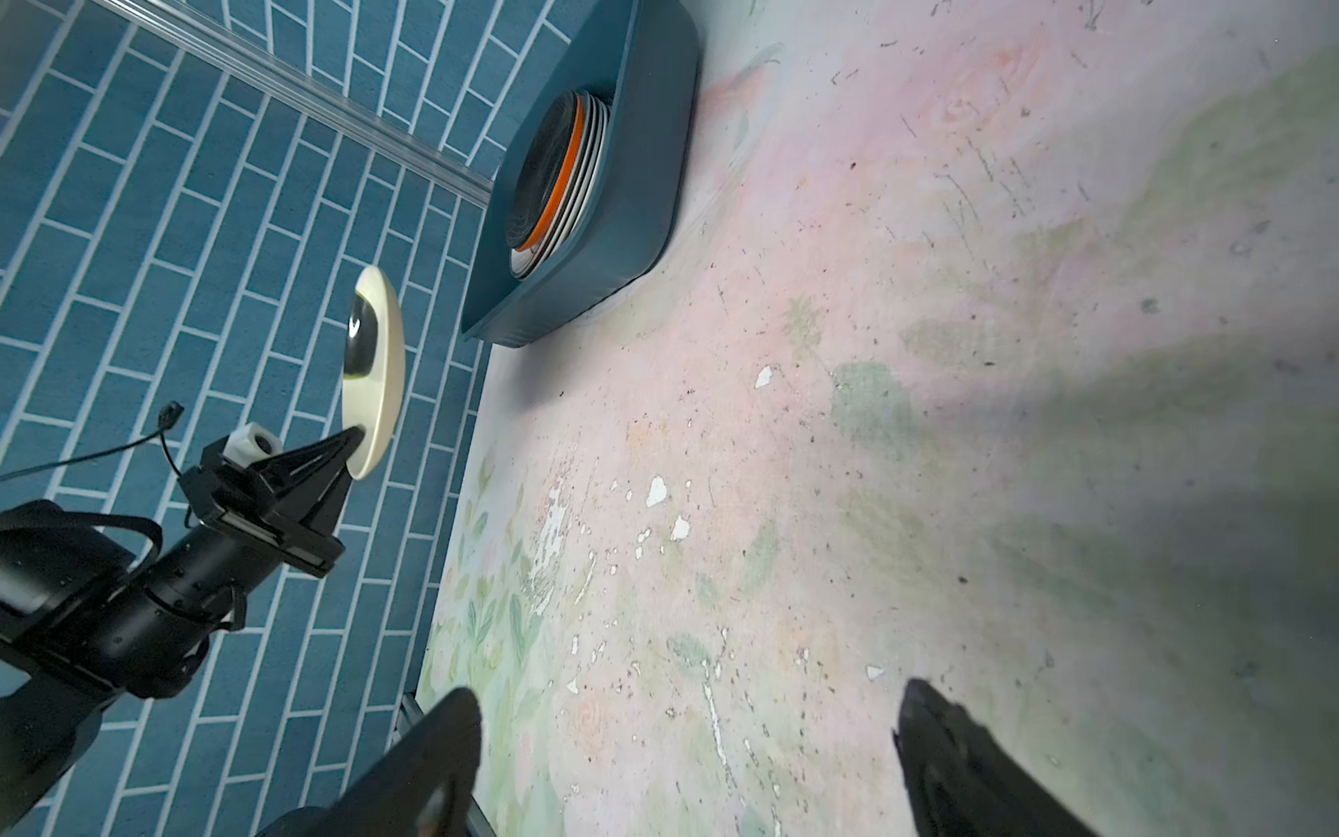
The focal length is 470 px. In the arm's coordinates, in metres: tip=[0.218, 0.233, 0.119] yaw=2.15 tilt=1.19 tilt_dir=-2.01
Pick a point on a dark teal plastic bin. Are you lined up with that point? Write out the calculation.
Dark teal plastic bin: at (634, 50)
Going straight down, the gripper lands at: (937, 694)
Error right in the image ≈ -0.076 m
Error up in the image ≈ 0.368 m
Image right, in the arm's axes = (cos(yaw), sin(yaw)) = (cos(2.15), sin(2.15)) = (-0.547, 0.837)
Image up, in the arm's axes = (-sin(yaw), cos(yaw)) = (-0.837, -0.547)
Move = error right * image right + error up * image up = -0.076 * (-0.547, 0.837) + 0.368 * (-0.837, -0.547) = (-0.266, -0.265) m
Target = tip + move = (0.218, 0.233) + (-0.266, -0.265) = (-0.048, -0.032) m
Distance to move = sqrt((-0.266)^2 + (-0.265)^2) = 0.375 m
Lined up (within 0.02 m)? 0.375 >= 0.02, so no
